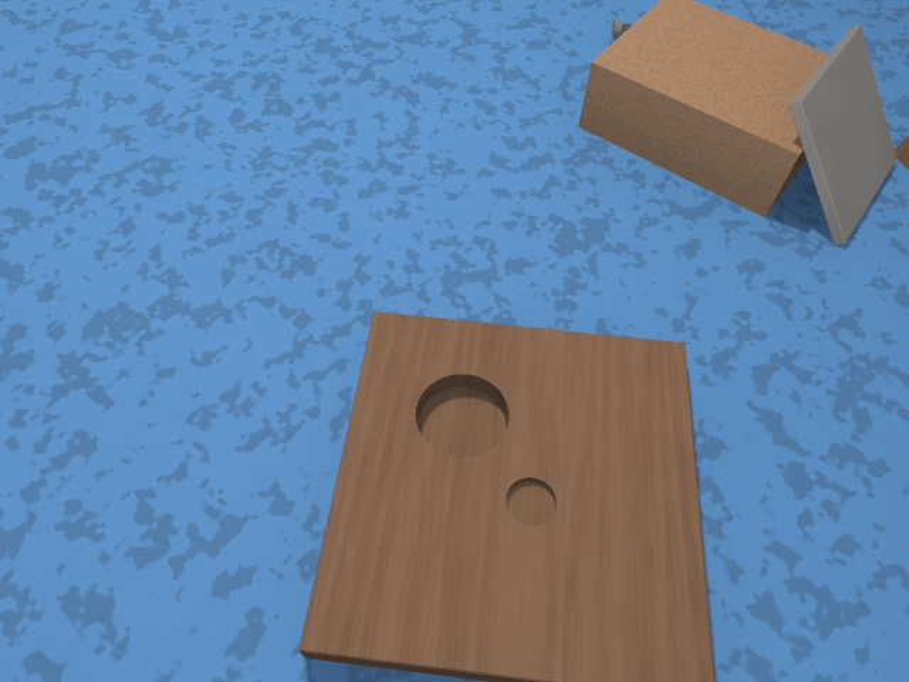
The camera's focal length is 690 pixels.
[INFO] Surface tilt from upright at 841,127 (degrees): 40 degrees
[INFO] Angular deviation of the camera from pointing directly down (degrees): 34 degrees
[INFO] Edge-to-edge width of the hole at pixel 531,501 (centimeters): 1.7 cm
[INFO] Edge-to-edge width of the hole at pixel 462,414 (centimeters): 3.4 cm
